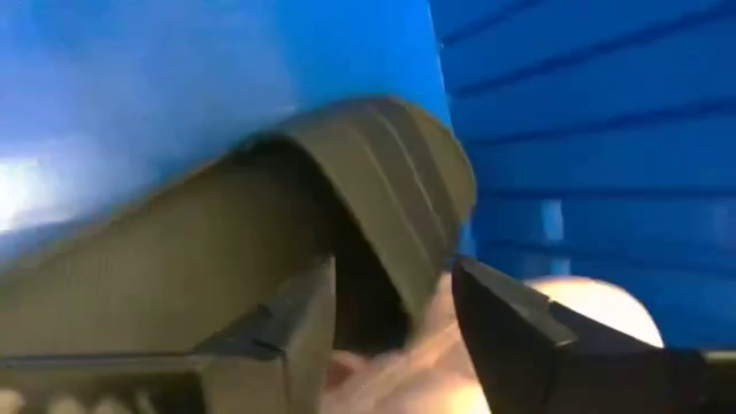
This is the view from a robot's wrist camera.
(1) Say the depth of the spot at pixel (305, 294). Tell me briefly.
Solution: Looks like 77 mm.
(2) In terms of depth, which comes first from the camera: the spot at pixel (713, 190) or the spot at pixel (466, 84)? Tell me briefly.
Solution: the spot at pixel (713, 190)
(3) Give me the depth of the spot at pixel (269, 357). Answer in a sentence.
Solution: It's about 54 mm away.
(4) Distance of the spot at pixel (269, 357) relative to the spot at pixel (579, 168)? Tell me briefly.
Solution: Around 180 mm, point to point.
(5) how far away is the spot at pixel (579, 168) from the camera in this shot
Answer in a sentence.
Solution: I'd say 183 mm.
(6) What's the camera depth reading for the spot at pixel (232, 291)? Tell me briefly.
Solution: About 155 mm from the camera.
